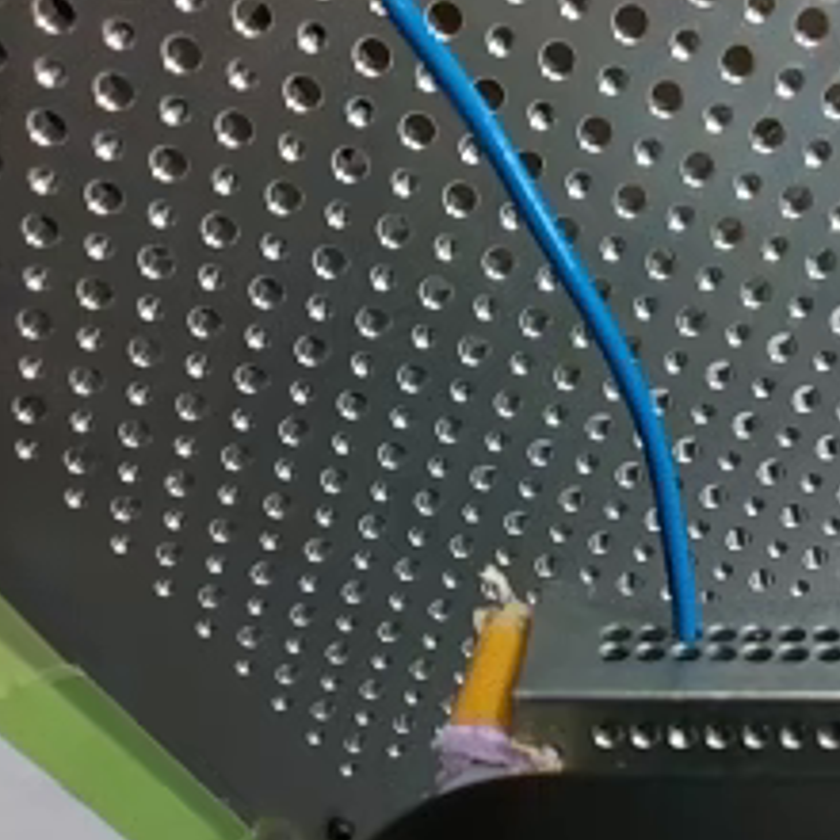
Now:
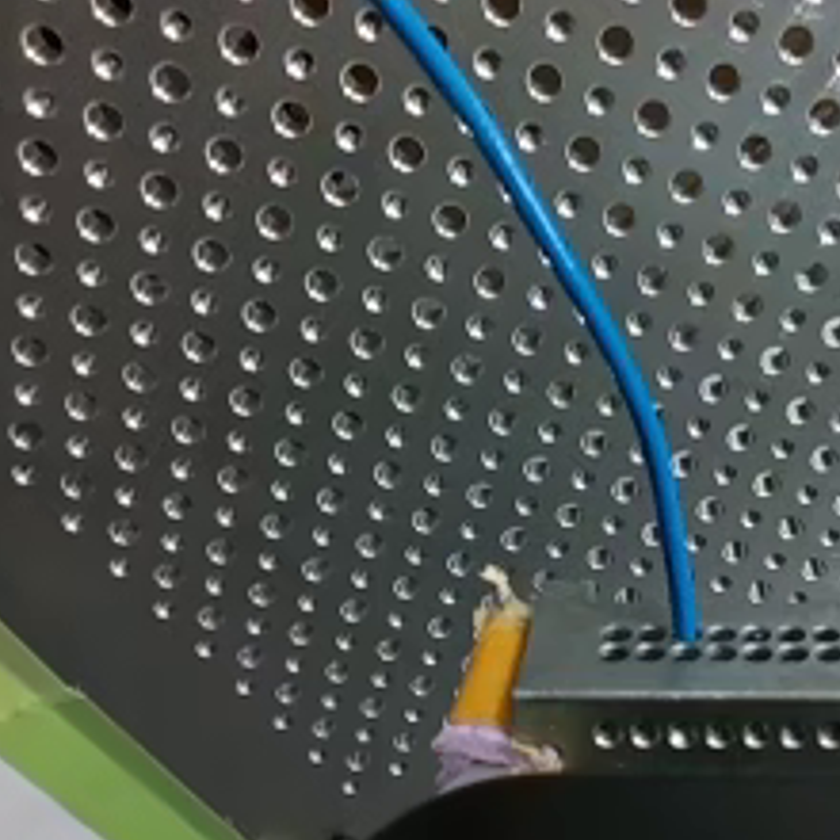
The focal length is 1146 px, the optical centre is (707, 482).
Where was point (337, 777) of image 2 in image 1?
[335, 758]
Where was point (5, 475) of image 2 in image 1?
[9, 449]
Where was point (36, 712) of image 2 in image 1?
[35, 688]
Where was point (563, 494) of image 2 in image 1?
[566, 478]
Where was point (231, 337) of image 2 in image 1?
[237, 314]
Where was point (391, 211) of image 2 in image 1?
[400, 189]
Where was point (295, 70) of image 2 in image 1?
[308, 44]
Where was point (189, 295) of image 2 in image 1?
[196, 271]
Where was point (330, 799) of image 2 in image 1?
[327, 781]
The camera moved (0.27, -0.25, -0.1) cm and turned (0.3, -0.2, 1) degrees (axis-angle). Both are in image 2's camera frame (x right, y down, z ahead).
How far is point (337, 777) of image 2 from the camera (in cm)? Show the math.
Same point in image 1: (335, 758)
Lens distortion: small
Corrected for the turn = (335, 758) rotated by (-0.3, 0.2, -1) degrees = (344, 770)
Parallax in x = 344 - 337 = 7 px, too small to triangulate
Estimated depth ≈ 42.0 cm
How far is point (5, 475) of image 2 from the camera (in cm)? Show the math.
Same point in image 1: (9, 449)
Lens distortion: small
Corrected for the turn = (9, 449) rotated by (-0.3, 0.2, -1) degrees = (14, 467)
Parallax in x = 14 - 5 = 9 px, too small to triangulate
Estimated depth ≈ 33.4 cm
